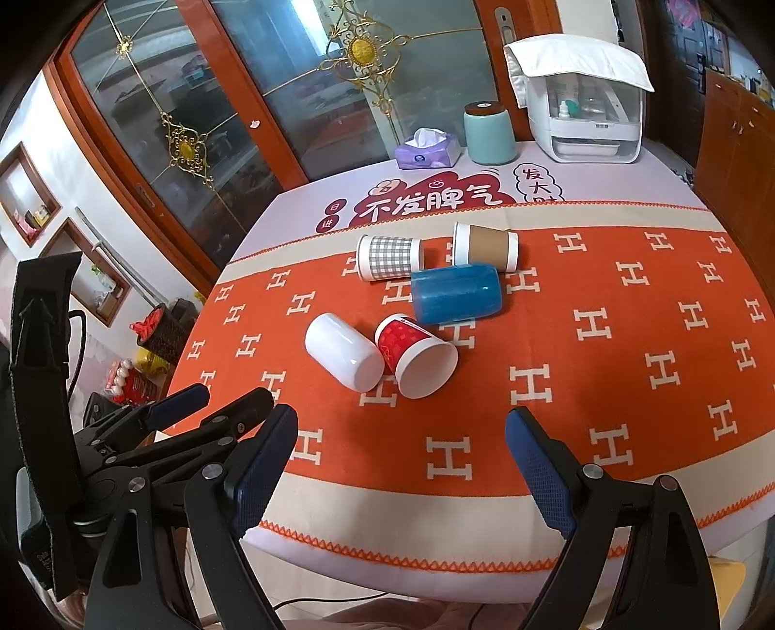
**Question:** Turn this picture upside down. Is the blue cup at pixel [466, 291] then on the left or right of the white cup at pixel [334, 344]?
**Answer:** Left.

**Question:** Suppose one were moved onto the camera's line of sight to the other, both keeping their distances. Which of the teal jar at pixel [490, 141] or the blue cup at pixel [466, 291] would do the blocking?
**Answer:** The blue cup.

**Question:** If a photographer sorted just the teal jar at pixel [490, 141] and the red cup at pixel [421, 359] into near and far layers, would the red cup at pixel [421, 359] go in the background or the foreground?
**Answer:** The foreground.

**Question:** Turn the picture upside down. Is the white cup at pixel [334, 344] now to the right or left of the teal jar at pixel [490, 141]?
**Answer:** Right.

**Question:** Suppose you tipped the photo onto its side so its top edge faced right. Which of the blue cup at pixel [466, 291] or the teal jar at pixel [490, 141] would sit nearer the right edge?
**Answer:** The teal jar.

